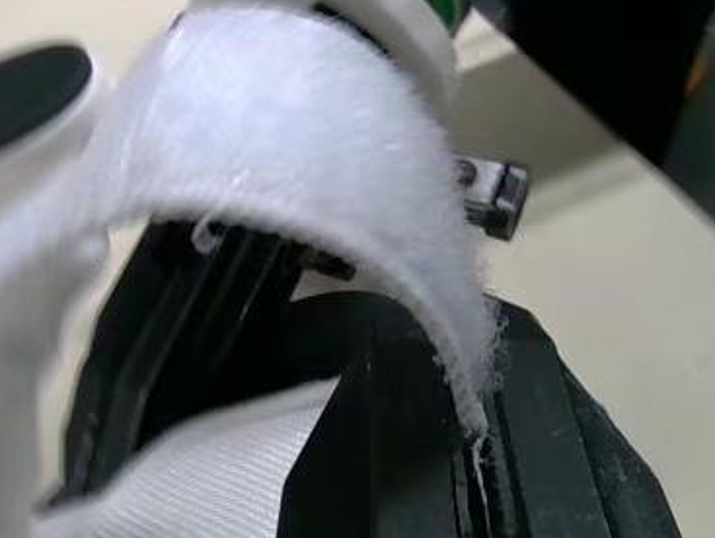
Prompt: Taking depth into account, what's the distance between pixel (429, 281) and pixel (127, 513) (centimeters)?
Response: About 5.7 cm

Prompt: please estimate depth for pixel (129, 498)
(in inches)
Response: About 3.9 in

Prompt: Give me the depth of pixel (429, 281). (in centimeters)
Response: About 6.1 cm

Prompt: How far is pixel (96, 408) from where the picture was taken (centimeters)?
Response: About 12.5 cm

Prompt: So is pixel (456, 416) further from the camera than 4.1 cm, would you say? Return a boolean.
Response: True

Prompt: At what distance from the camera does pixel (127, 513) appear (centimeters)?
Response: About 9.5 cm

